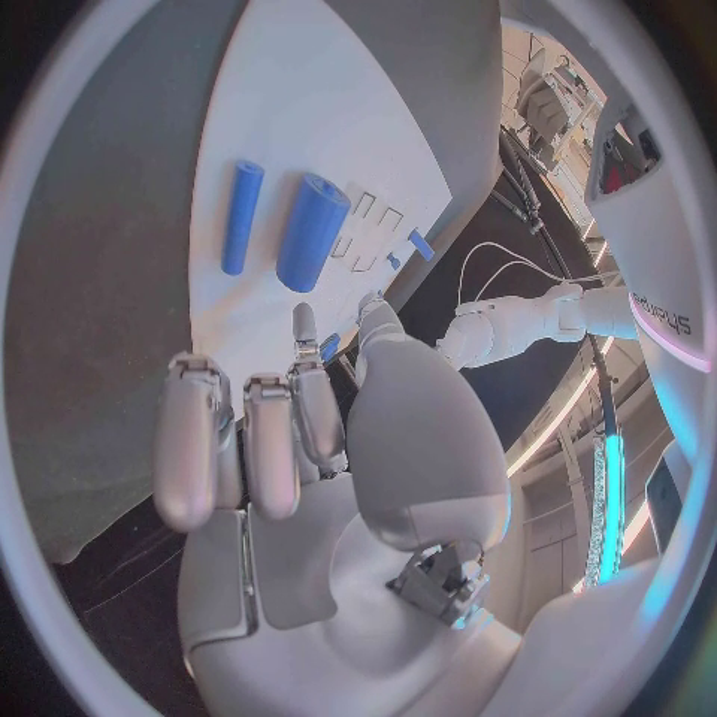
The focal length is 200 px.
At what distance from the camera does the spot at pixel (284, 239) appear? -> It's 12.1 cm away.
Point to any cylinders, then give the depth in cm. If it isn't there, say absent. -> (309, 232), 11.0 cm
